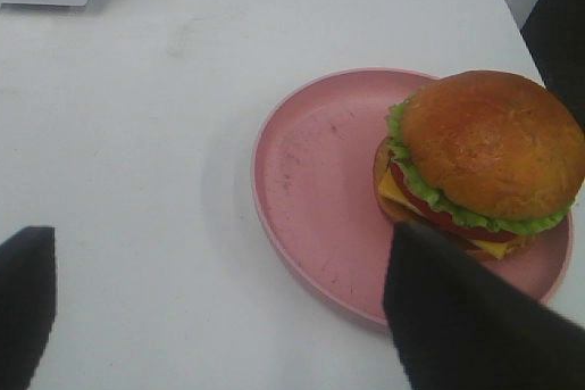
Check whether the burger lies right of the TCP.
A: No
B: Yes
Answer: B: Yes
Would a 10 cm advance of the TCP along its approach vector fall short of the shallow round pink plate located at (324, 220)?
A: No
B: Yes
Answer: B: Yes
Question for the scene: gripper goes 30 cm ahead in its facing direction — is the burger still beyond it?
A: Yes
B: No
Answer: B: No
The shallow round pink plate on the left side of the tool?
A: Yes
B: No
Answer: B: No
